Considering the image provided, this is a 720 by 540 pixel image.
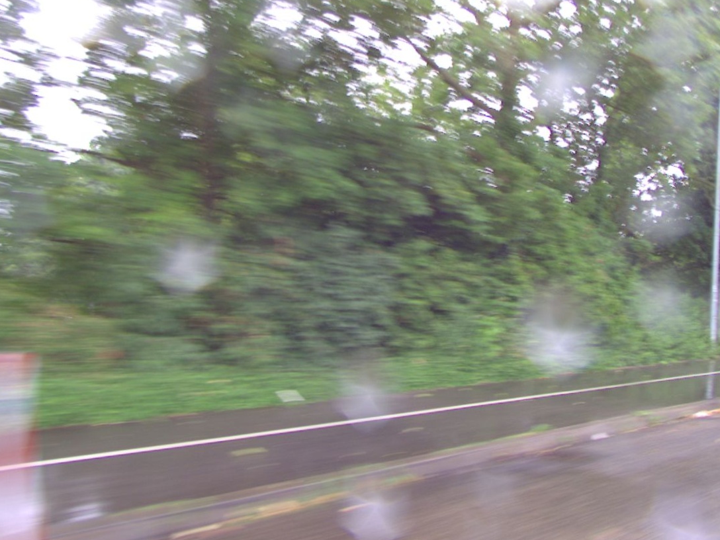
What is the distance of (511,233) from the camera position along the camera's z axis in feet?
43.7

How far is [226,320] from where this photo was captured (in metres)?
9.08

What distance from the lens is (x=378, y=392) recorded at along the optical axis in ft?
32.4

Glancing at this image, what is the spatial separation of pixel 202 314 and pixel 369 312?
3048 mm

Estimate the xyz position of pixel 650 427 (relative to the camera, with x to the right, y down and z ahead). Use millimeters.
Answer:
(3877, 2021, 8707)

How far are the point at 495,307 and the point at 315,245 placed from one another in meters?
4.05

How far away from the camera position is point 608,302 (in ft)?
48.7

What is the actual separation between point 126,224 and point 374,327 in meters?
3.91

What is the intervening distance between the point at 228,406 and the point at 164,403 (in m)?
0.91

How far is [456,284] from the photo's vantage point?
12036mm

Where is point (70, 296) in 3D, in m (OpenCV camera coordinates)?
(-4.04, 0.37, 9.12)

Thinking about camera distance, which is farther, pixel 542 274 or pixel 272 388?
pixel 542 274

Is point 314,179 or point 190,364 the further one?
point 314,179

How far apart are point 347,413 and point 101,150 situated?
227 inches

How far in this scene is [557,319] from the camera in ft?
43.9

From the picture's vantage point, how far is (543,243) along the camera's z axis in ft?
47.2

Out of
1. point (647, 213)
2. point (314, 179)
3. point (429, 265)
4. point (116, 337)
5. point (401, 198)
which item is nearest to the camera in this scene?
point (116, 337)

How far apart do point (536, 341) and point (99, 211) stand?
28.5 feet

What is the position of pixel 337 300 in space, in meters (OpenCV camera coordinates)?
(-0.34, 0.45, 9.92)

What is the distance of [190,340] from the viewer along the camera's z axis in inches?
411

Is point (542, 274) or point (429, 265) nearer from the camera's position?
point (429, 265)

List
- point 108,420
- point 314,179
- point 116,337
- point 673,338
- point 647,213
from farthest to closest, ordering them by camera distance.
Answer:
point 647,213 > point 673,338 > point 314,179 > point 116,337 > point 108,420

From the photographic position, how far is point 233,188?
10.0 m
